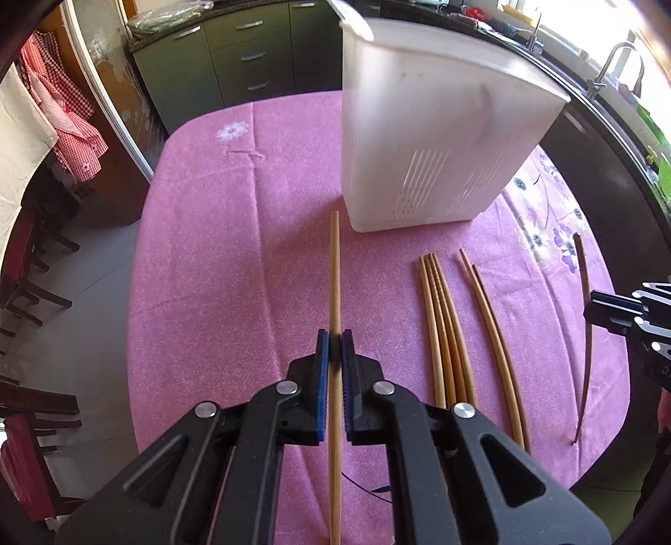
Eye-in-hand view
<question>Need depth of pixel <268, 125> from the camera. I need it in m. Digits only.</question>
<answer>0.280</answer>
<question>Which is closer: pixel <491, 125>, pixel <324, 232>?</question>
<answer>pixel <491, 125></answer>
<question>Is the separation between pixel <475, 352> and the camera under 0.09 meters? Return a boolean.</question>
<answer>false</answer>
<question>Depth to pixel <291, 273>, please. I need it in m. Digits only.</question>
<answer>0.203</answer>
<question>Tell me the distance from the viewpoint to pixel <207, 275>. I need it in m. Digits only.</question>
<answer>0.202</answer>
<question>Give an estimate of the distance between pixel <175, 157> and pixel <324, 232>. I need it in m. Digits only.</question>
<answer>0.231</answer>
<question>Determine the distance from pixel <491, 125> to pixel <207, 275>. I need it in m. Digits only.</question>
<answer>0.235</answer>
